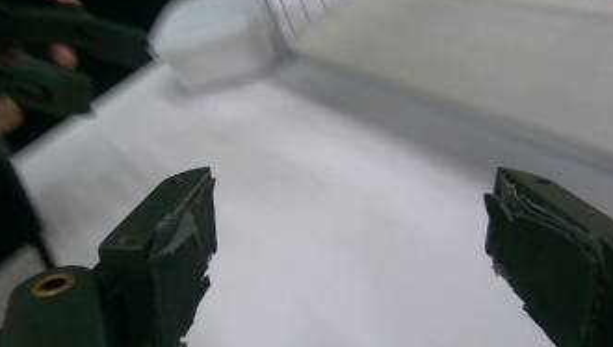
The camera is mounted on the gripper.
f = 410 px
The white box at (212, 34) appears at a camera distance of 15 inches.
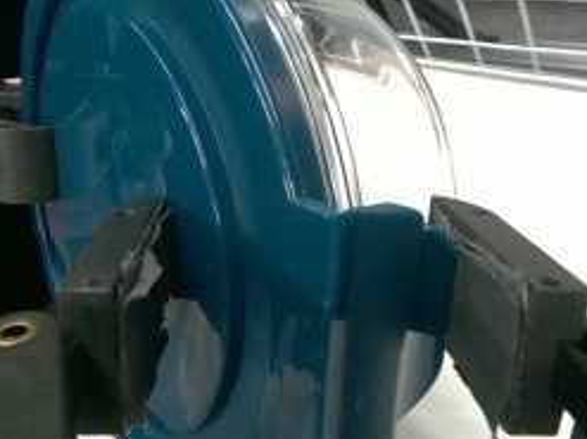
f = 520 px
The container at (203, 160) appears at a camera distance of 3 inches.
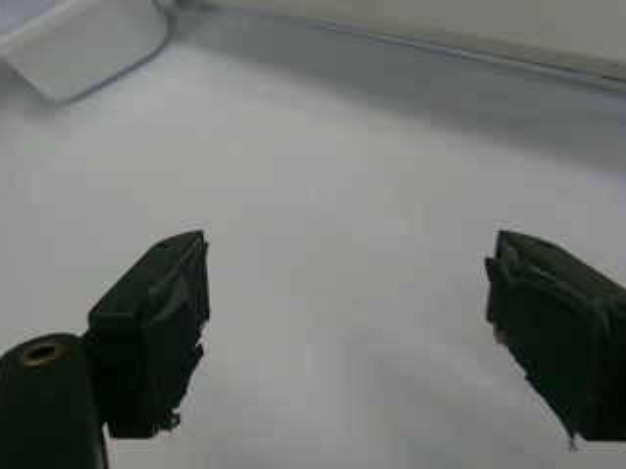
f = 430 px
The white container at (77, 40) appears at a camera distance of 12 inches.
